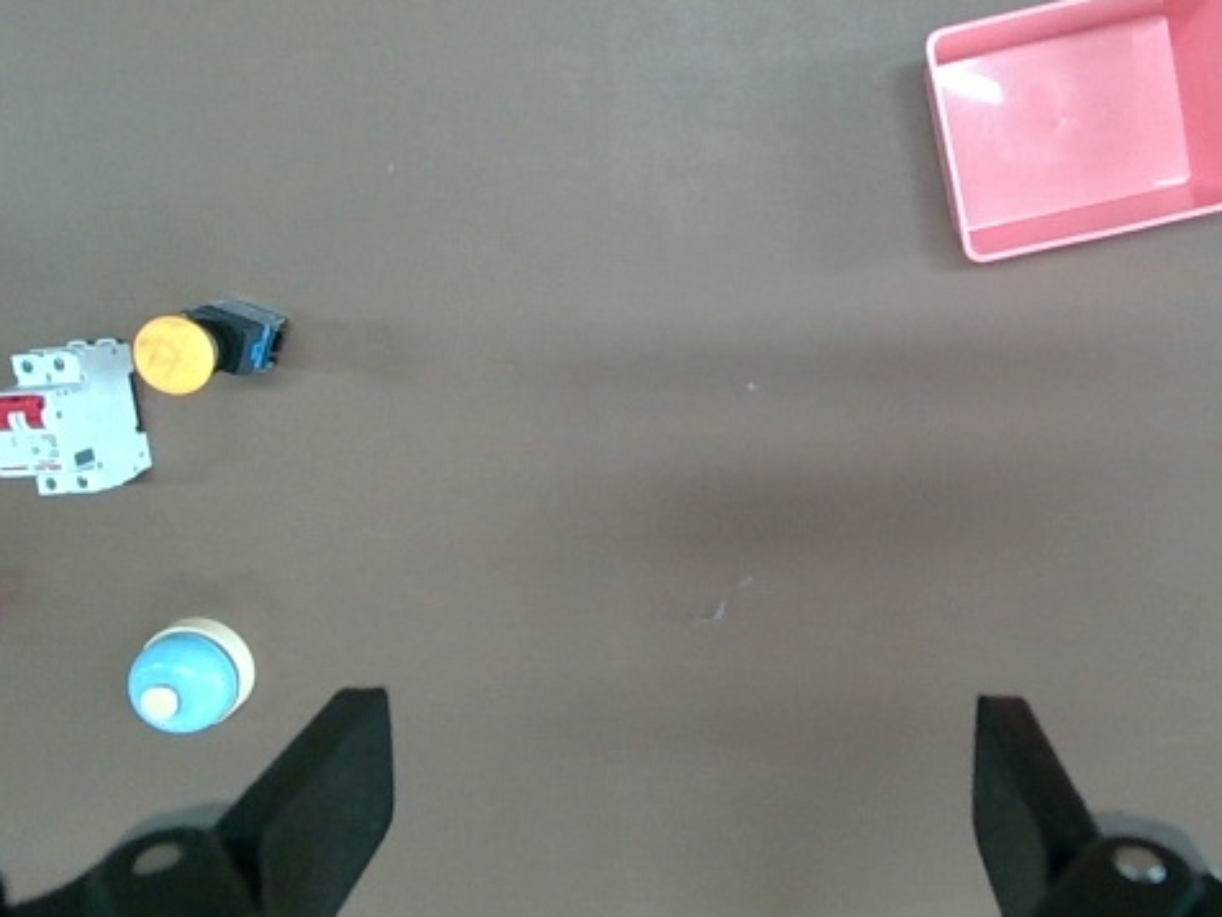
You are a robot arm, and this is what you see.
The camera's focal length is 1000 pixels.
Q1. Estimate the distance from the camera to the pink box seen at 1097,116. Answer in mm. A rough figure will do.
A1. 520 mm.

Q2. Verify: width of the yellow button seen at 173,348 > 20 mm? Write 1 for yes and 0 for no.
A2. 1

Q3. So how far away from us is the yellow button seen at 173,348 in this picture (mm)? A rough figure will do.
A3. 478 mm.

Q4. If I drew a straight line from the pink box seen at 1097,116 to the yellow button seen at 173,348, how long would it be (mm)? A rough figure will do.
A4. 479 mm.

